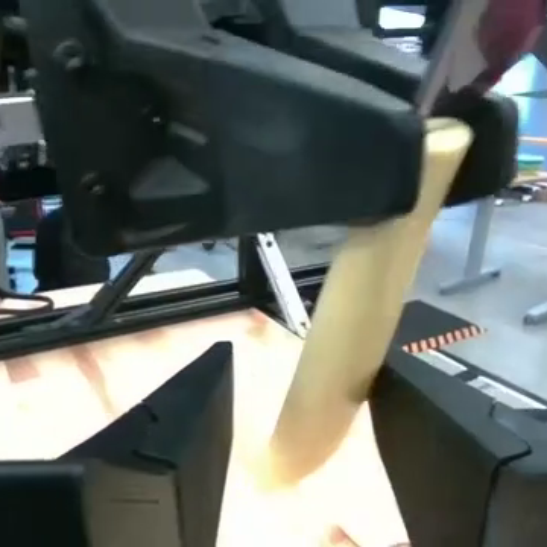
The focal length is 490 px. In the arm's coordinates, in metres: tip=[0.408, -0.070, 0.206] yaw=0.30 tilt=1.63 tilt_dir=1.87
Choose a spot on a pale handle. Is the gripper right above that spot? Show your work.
Pale handle: at (350, 328)
Going straight down, the gripper lands at: (301, 364)
Error right in the picture ≈ 0.006 m
Error up in the picture ≈ -0.026 m, after correcting for the viewing angle (in raw pixels, the point is above the landing spot)
Picture right, in the arm's axes = (cos(yaw), sin(yaw)) = (cos(0.30), sin(0.30)) = (0.955, 0.296)
Picture up, in the arm's axes = (-sin(yaw), cos(yaw)) = (-0.296, 0.955)
Move = error right × picture right + error up × picture up = 0.006 × (0.955, 0.296) + (-0.026) × (-0.296, 0.955) = (0.013, -0.023) m
New position = tip + move = (0.408, -0.070) + (0.013, -0.023) = (0.421, -0.093) m
Distance to move = √(0.013² + (-0.023)²) = 0.026 m
Lined up (within 0.02 m)? 0.026 ≥ 0.02, so no
